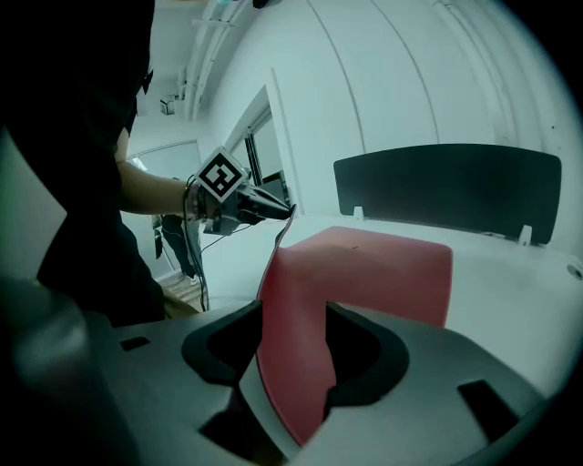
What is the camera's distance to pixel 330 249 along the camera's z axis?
0.367 m

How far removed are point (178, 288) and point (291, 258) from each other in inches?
90.69

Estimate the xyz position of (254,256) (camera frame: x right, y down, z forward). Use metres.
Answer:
(-0.129, 0.070, 0.429)

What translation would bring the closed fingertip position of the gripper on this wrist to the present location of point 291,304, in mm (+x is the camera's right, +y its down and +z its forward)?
(2, 67, 114)

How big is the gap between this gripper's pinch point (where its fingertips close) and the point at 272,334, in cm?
11.4

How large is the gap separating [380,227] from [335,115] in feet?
1.863

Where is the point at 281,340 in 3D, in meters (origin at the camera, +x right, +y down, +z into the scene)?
(-0.019, 0.145, 0.160)

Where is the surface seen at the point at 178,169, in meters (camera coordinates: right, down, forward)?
(-2.072, -1.159, 1.900)

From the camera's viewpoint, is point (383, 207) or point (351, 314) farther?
point (383, 207)

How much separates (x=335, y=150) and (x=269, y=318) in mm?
731

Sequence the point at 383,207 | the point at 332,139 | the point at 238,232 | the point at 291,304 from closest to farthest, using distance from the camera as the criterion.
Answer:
the point at 291,304
the point at 383,207
the point at 332,139
the point at 238,232

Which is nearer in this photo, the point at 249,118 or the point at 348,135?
the point at 348,135

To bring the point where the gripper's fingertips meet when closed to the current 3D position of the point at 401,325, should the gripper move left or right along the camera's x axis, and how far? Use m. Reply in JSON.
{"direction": "right", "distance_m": 0.059}

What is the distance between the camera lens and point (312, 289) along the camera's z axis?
24.3 centimetres

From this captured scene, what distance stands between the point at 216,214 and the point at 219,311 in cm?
21.4

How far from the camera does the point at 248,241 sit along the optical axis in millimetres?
576

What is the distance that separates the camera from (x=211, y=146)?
2.155 metres

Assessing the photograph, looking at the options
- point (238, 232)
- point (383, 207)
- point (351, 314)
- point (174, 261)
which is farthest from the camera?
point (174, 261)

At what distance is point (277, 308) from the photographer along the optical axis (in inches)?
8.51

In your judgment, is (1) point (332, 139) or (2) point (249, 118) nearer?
(1) point (332, 139)

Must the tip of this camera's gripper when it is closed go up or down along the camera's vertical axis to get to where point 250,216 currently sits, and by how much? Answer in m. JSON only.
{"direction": "up", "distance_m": 0.090}

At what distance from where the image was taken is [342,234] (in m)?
0.444

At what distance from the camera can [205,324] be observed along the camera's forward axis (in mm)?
55

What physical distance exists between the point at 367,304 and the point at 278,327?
14.0 centimetres

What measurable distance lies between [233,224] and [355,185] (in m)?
0.463

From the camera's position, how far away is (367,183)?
45.7 centimetres

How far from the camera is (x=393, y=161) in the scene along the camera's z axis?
1.160ft
